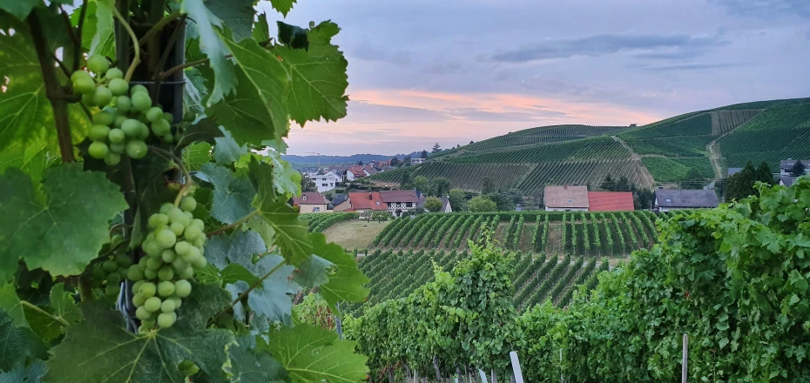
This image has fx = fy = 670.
What depth would a depth sensor at the camera report for the grape leaf near (254,96)?
a) 39.5 cm b) 73.1 cm
=> b
Based on this photo, what's the distance between the green grape cluster near (168,264) and the grape leaf near (254,96)?
a) 20.3 cm b) 31.3 cm
=> a
What distance separates the green grape cluster near (168,264) from the camera?
a) 8.3 cm b) 72.4 cm c) 17.1 cm d) 35.2 cm
=> b
Range to the surface at (211,302)?
a) 21.3 cm b) 39.4 cm c) 72.9 cm
=> c
Depth to the surface at (231,239), please.
a) 77.2 cm b) 41.7 cm
=> a
How far away does the surface at (21,198) sit from the point where this was shot?
a) 71.9 cm b) 136.5 cm
=> a
Is the separation between the surface at (9,210) and the camera under 100 cm?
a) Yes b) No
=> a
Estimate the real-world distance between the surface at (211,302) and the surface at (9,210).
a) 8.3 cm b) 23.5 cm c) 13.9 cm
=> b
